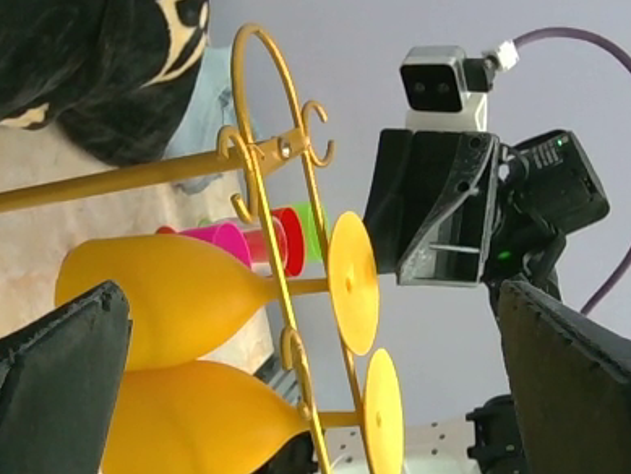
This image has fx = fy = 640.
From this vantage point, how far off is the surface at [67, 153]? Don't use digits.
sixty-four centimetres
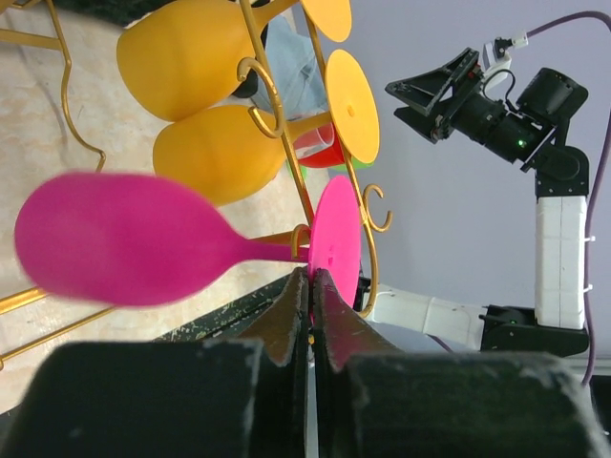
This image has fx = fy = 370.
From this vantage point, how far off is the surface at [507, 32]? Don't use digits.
seventy-seven centimetres
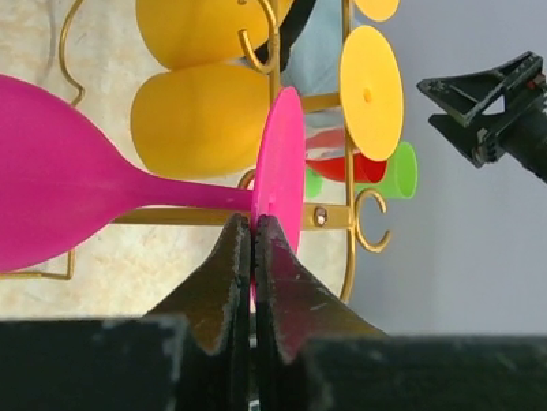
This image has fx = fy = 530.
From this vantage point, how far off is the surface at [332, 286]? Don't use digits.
ninety-four centimetres
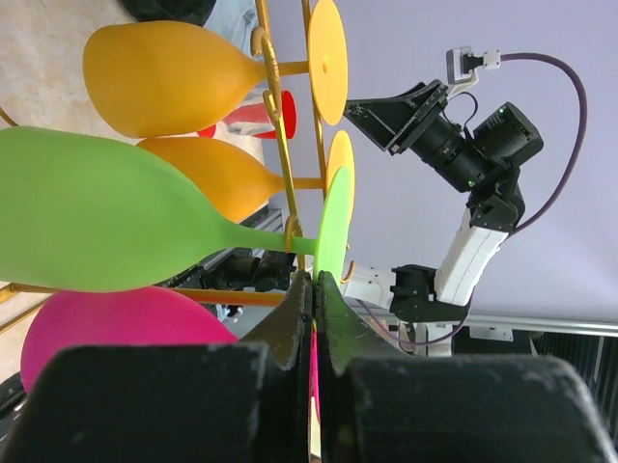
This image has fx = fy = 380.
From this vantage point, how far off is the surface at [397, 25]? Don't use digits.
eighty-three centimetres
